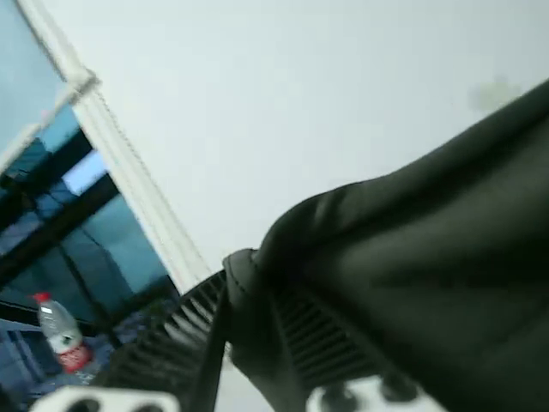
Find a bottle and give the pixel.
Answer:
(60, 336)

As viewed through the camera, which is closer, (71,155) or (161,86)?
(161,86)

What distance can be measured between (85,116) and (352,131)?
1.551 ft

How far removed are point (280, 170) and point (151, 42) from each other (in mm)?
324

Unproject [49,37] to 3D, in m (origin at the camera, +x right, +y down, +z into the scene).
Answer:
(-0.412, -0.311, 0.711)

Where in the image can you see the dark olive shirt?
(412, 284)

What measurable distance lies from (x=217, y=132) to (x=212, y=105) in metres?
0.05

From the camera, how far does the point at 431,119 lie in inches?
23.25

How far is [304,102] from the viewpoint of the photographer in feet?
2.07

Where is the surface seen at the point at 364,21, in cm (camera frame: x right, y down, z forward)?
(14.1, -28.8, 60.7)

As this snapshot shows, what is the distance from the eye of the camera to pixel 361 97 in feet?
2.01

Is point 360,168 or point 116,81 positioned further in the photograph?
point 116,81

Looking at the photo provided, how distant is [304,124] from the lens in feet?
2.08

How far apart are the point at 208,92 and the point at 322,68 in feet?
0.65

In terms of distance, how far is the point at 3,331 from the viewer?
2046 mm

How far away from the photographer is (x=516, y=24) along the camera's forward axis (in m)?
0.55

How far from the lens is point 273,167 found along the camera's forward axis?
2.119 feet

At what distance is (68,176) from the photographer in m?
2.08

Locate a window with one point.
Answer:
(51, 197)
